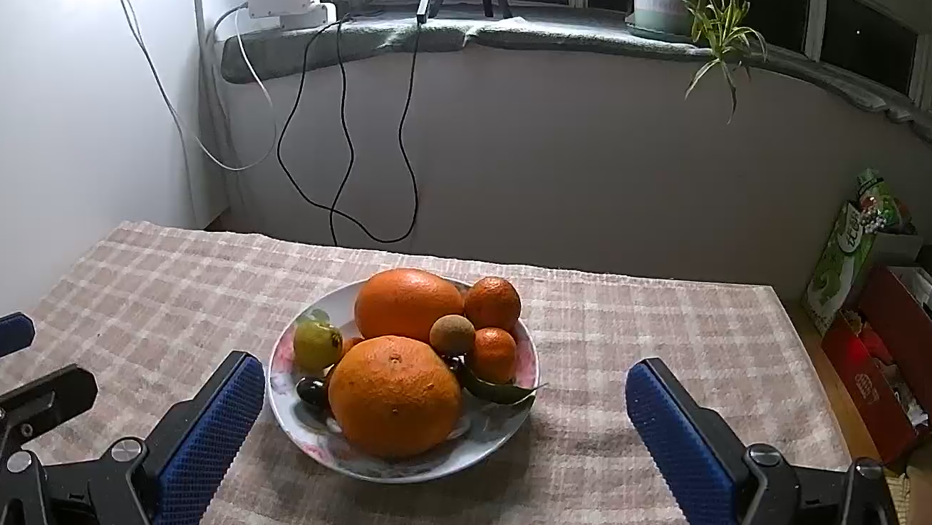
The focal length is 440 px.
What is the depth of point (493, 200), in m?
0.699
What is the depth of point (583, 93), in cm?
58.7
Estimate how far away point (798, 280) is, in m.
0.670
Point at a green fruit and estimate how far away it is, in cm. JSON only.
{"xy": [317, 344], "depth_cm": 27.3}
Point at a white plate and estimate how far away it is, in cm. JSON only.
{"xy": [482, 431], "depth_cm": 24.1}
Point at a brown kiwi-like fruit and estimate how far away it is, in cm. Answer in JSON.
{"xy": [452, 334], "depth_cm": 25.4}
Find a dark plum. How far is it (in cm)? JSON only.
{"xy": [311, 390], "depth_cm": 24.5}
